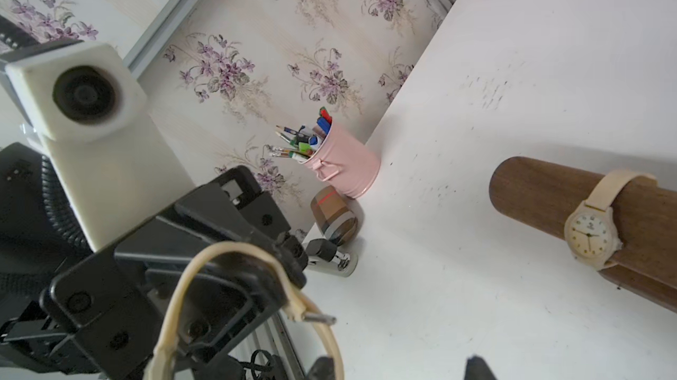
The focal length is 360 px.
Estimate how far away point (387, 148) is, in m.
0.665
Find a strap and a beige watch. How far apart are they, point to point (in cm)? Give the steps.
Strap: pixel (616, 179), depth ≈ 23.0 cm
Beige watch: pixel (592, 234), depth ≈ 22.8 cm
Difference across the image ≈ 3.7 cm
Depth difference = 23.0 - 22.8 = 0.2 cm
Straight-line distance = √(difference across the image² + depth difference²) = √(3.7² + 0.2²) = 3.7 cm
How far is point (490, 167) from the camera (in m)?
0.451
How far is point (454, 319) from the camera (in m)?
0.372
